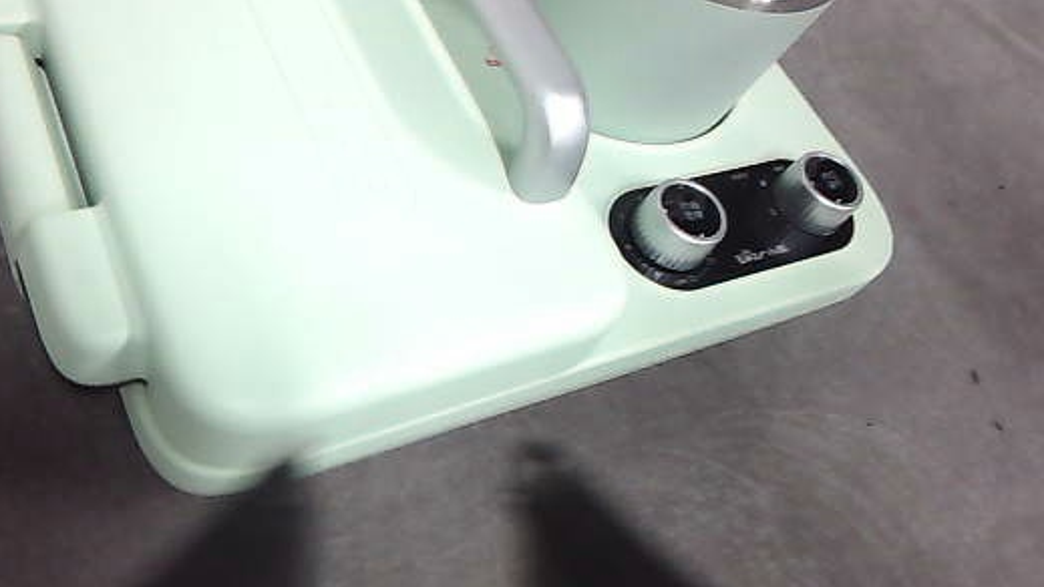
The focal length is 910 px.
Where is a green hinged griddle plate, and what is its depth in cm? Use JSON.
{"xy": [268, 234], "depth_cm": 28.4}
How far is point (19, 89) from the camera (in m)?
0.30
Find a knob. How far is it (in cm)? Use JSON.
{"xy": [678, 218], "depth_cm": 35.6}
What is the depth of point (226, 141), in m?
0.30
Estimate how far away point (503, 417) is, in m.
0.37
